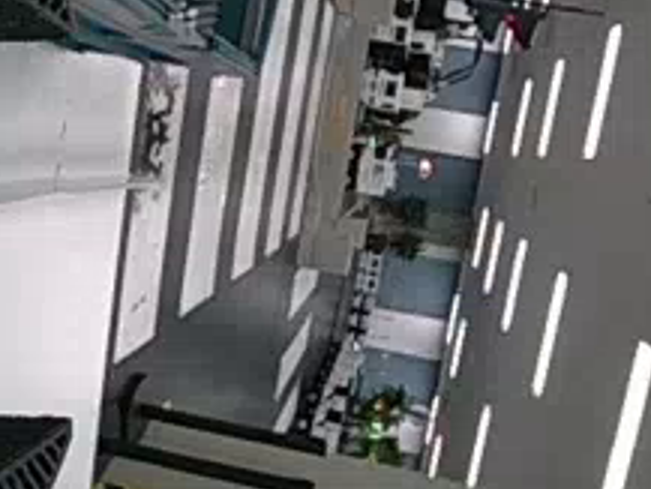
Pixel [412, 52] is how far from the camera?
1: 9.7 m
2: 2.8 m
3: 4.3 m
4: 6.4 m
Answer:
1: 9.7 m
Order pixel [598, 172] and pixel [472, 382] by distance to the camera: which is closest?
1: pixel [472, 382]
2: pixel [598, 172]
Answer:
2: pixel [598, 172]
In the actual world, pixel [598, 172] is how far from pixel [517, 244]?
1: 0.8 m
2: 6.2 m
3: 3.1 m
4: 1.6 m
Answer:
3: 3.1 m
